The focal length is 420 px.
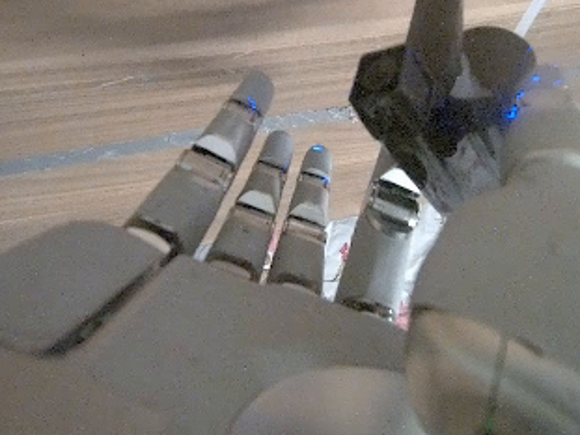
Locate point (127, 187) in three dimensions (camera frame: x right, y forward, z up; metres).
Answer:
(-0.122, 0.342, 0.023)

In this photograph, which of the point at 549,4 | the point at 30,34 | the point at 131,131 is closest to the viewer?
the point at 30,34

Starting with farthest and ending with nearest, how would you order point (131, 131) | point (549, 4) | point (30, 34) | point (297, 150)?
point (297, 150) → point (131, 131) → point (549, 4) → point (30, 34)

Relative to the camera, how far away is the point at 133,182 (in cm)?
33.4

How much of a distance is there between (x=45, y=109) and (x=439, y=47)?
0.720 feet

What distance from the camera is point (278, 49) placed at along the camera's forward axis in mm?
218

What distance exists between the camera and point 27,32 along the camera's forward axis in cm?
19.0

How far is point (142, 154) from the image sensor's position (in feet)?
0.98

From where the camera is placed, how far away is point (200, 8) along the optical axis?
0.19 m

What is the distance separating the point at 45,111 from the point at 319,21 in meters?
0.15

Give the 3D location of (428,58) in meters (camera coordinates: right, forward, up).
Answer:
(0.034, 0.096, 0.036)

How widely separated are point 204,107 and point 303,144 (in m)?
0.09

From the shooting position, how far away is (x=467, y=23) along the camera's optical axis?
0.713 ft

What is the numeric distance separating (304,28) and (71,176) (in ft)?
0.65

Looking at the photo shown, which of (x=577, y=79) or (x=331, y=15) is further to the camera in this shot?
(x=577, y=79)

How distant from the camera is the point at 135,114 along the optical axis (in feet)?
0.83

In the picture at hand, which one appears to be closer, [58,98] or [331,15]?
[331,15]

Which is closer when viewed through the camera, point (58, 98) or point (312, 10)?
point (312, 10)

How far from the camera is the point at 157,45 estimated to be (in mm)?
205

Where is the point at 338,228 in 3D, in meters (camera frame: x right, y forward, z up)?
(0.065, 0.532, -0.012)

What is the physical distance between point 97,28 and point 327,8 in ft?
0.34

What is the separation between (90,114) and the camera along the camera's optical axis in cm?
24.9
